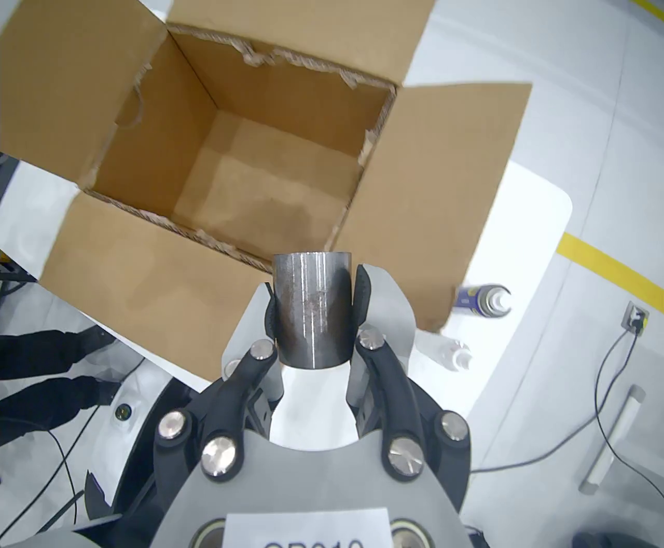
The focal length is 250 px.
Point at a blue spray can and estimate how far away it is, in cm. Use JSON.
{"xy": [481, 300], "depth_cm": 30.7}
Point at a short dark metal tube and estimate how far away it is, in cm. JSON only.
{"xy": [311, 305], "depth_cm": 10.2}
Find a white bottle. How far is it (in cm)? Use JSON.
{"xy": [454, 352], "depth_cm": 29.0}
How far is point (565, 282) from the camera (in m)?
0.914
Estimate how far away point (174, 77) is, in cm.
32.5
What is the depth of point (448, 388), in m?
0.390
